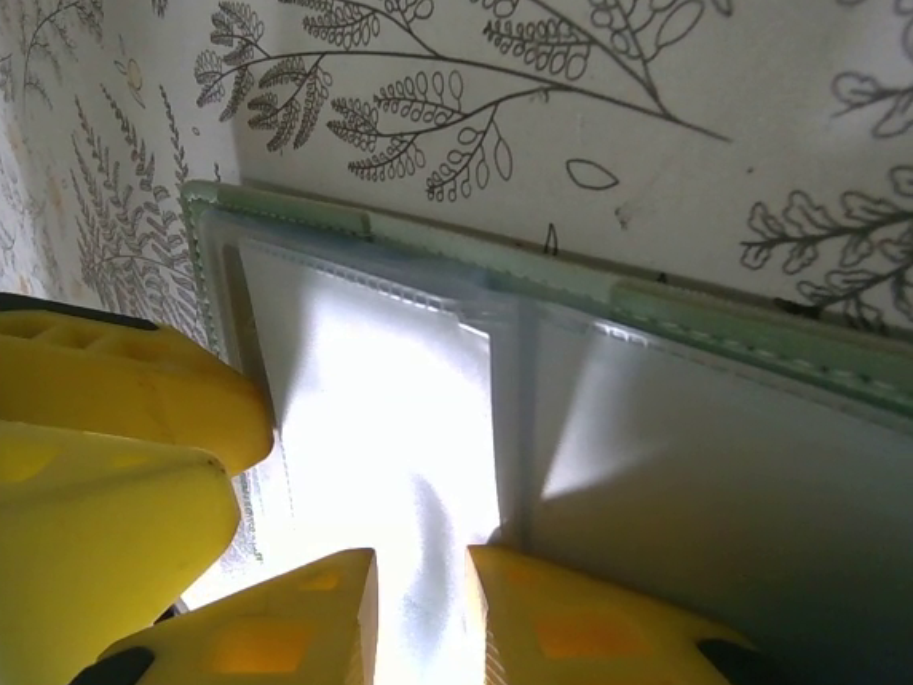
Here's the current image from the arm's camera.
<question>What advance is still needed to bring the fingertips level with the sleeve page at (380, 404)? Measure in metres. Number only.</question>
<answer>0.025</answer>
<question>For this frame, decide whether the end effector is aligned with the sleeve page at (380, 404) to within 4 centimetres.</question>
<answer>Yes</answer>
